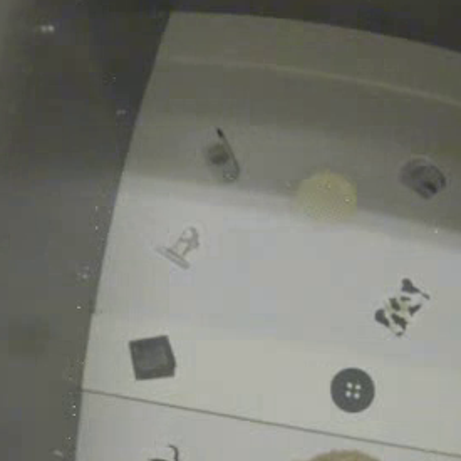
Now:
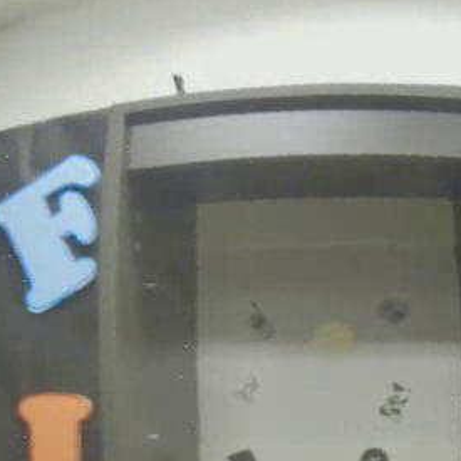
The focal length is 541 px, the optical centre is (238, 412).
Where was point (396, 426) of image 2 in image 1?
[395, 343]
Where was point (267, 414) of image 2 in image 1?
[205, 289]
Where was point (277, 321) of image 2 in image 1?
[248, 159]
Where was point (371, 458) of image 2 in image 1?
[348, 383]
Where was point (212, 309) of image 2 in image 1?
[156, 126]
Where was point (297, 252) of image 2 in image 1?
[300, 77]
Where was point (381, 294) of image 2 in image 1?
[411, 150]
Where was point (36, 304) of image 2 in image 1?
out of view
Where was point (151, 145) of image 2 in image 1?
out of view
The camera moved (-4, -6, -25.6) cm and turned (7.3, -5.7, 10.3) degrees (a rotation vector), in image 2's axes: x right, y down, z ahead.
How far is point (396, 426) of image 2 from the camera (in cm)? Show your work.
Same point in image 1: (395, 343)
Lens distortion: too large to triangulate
Estimated depth ≈ 67.8 cm
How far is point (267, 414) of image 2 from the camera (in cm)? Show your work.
Same point in image 1: (205, 289)
Lens distortion: too large to triangulate
Estimated depth ≈ 70.5 cm
